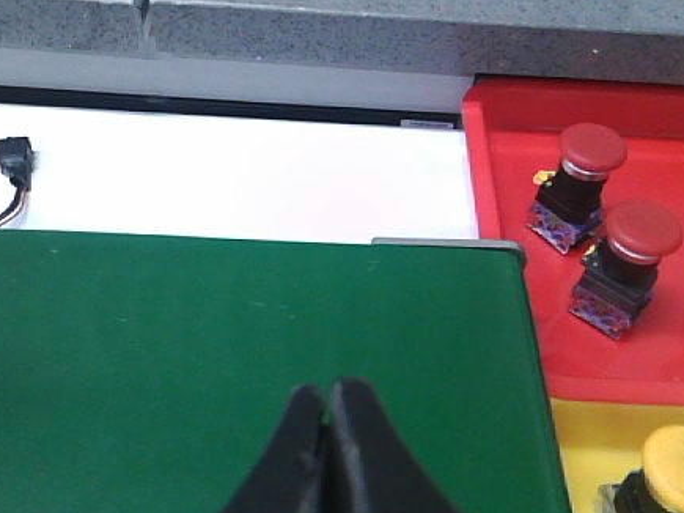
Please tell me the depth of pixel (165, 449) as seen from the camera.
roughly 0.315 m
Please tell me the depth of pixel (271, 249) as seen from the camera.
roughly 0.385 m
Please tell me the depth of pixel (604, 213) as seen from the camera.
roughly 0.505 m
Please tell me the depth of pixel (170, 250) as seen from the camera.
roughly 0.380 m
